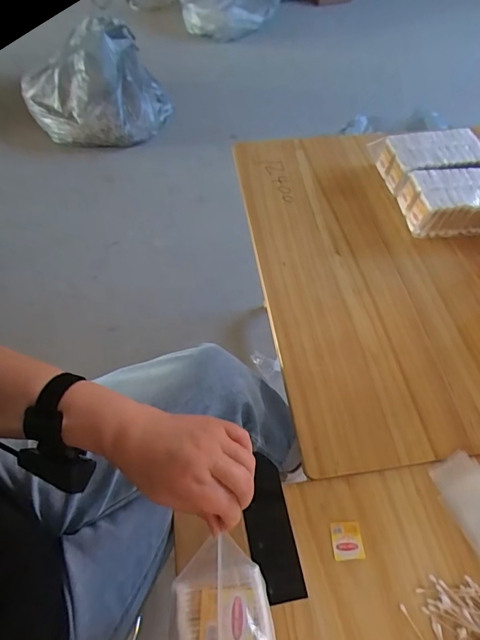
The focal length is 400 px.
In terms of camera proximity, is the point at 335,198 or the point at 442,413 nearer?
the point at 442,413

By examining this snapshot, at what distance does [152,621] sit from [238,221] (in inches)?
48.60

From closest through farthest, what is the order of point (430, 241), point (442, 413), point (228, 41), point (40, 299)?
point (442, 413) < point (430, 241) < point (40, 299) < point (228, 41)

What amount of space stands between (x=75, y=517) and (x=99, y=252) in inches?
45.09

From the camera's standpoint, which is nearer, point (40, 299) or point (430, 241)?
point (430, 241)

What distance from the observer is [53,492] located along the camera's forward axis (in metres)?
0.464

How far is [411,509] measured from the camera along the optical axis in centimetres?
53.8

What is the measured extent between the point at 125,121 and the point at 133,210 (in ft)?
1.037

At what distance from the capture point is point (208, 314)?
1.297m

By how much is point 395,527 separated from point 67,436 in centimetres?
43.9

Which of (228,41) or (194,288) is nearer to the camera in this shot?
(194,288)

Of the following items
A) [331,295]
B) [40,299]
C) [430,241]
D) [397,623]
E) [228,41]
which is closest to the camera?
[397,623]

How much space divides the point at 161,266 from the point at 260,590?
1245 millimetres

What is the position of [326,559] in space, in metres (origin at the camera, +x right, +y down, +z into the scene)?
(0.112, 0.308, 0.510)

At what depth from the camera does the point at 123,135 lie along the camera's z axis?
1.459 m

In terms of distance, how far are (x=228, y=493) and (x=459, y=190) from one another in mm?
752

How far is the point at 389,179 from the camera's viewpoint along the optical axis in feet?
2.819

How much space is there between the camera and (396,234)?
82.5cm

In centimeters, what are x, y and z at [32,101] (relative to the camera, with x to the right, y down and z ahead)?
(-74.3, -77.9, 141.6)

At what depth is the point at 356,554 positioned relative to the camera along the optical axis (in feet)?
1.670

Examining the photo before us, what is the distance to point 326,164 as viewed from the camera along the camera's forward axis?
0.933 m

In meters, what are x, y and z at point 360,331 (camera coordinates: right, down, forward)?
(0.211, 0.019, 0.691)

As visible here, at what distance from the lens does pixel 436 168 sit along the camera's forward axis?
80.5cm
